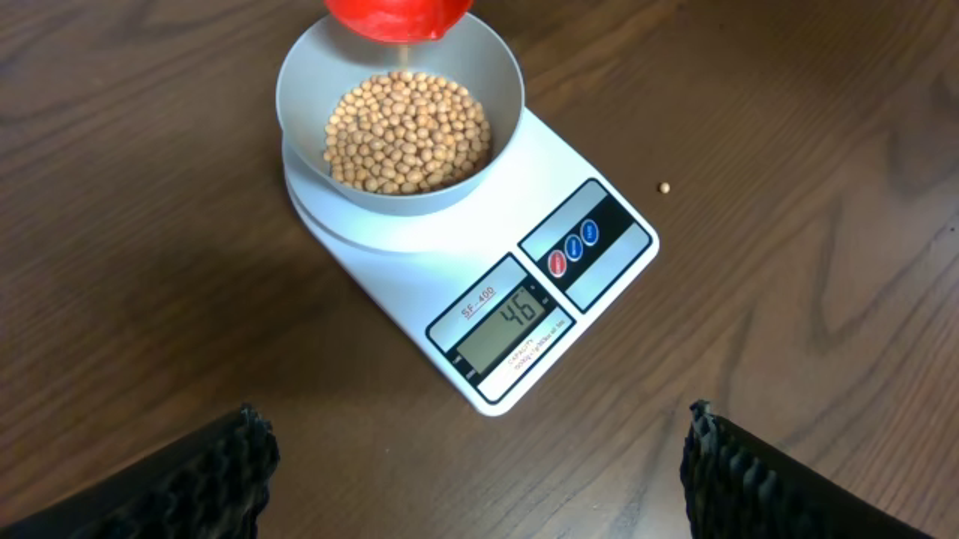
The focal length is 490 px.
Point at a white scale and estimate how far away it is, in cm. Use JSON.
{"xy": [495, 274], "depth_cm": 27.6}
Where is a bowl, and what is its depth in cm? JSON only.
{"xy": [334, 59], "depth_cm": 26.3}
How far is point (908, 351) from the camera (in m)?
0.303
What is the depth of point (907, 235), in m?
0.331
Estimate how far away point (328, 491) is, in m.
0.252
